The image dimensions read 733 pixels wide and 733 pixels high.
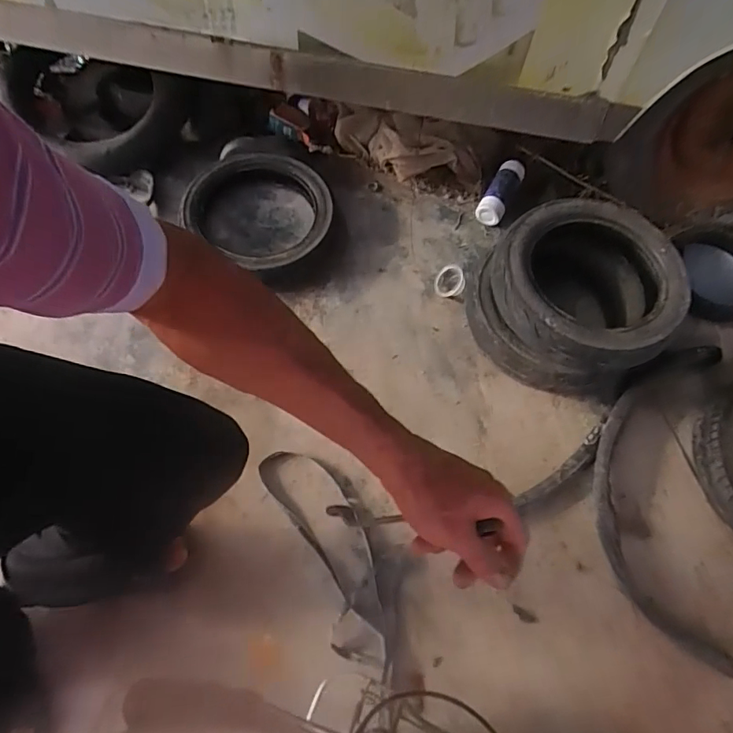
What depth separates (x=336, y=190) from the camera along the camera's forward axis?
4.146 feet

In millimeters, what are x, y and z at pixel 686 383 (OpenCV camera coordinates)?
(670, 37, 1035)

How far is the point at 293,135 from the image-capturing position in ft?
4.102

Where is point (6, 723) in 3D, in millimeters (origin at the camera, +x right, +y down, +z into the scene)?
(-519, 515, 709)

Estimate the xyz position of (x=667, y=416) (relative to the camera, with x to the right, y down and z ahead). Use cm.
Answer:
(60.1, 10.1, 98.6)

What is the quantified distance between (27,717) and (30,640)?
0.334ft

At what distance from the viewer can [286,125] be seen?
125.0 cm

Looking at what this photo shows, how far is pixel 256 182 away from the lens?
3.940 ft

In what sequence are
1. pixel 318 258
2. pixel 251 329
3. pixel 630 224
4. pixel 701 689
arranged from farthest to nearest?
pixel 318 258, pixel 630 224, pixel 701 689, pixel 251 329

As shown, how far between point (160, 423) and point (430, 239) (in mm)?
811

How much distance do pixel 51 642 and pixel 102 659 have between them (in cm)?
8.1

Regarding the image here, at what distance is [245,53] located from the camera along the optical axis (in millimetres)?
976

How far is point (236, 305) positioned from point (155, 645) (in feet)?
2.254

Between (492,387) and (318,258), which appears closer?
(492,387)

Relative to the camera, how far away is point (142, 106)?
1.241 metres

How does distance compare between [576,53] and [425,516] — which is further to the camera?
[576,53]

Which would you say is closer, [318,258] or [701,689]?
[701,689]

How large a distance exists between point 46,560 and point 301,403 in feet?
1.840

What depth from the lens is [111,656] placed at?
2.539 ft

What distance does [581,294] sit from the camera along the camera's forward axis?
1.100 metres

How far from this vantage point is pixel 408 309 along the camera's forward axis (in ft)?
3.607

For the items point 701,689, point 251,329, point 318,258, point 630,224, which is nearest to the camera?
point 251,329

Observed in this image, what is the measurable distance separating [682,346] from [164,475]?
1069 millimetres
